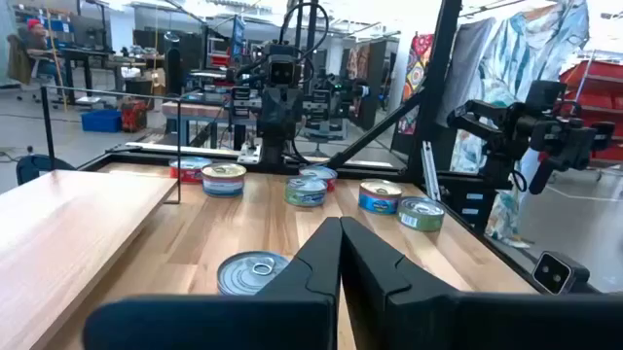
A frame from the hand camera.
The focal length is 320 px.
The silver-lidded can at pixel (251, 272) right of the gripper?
No.
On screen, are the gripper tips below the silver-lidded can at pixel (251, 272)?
No.
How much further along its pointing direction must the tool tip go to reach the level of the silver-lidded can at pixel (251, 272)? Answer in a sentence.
Along where the gripper points, the separation between its tips and the silver-lidded can at pixel (251, 272) is 204 mm.
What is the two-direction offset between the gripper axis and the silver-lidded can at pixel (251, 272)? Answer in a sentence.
Aligning the claw with the silver-lidded can at pixel (251, 272) in the gripper's own frame takes 81 mm left and 169 mm down.
